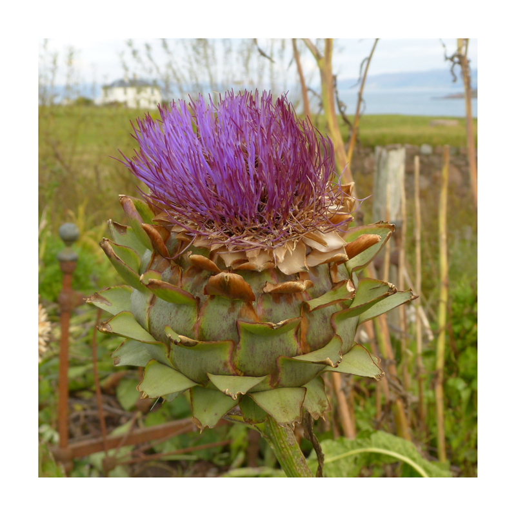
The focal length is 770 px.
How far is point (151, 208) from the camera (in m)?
0.35
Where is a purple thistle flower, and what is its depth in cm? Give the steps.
Position in the image: (237, 168)
Opposite edges: (120, 153), (341, 195)
Apparent size = √((341 − 120)² + (195 − 153)²) = 225 px
Actual size ≈ 9.9 cm
Depth = focal length × actual size ÷ apparent size = 770 × 9.9 ÷ 225 = 33.9 cm
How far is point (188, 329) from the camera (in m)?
0.33
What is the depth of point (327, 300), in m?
0.34
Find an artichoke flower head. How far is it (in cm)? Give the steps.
Position in the image: (241, 262)
Opposite edges: (218, 99), (264, 416)
Apparent size = √((264 − 218)² + (416 − 99)²) = 320 px
Actual size ≈ 14.1 cm
Depth = focal length × actual size ÷ apparent size = 770 × 14.1 ÷ 320 = 33.9 cm
